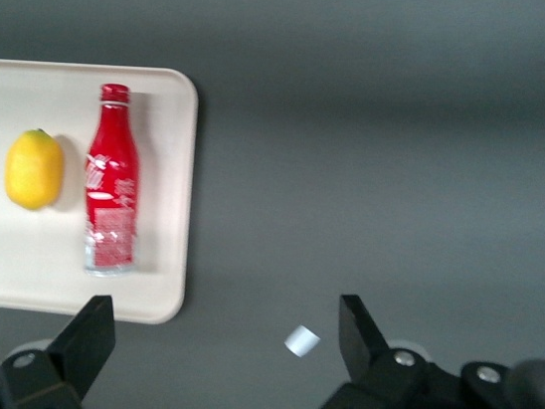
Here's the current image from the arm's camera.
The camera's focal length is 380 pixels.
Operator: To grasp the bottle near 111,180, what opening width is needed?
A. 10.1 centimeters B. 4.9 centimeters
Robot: B
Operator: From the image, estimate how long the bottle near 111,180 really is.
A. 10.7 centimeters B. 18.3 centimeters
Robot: B
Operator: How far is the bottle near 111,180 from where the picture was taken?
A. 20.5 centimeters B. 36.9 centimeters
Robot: B
